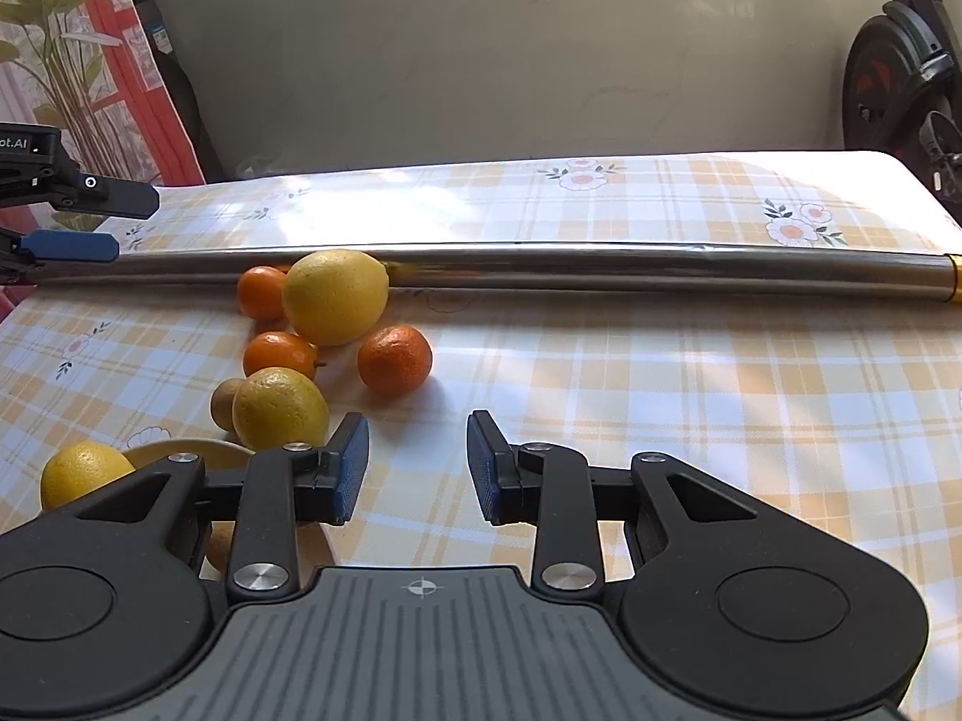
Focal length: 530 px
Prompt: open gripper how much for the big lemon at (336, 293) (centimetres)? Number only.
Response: 6.0

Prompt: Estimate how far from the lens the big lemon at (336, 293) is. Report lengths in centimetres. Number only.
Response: 28.2

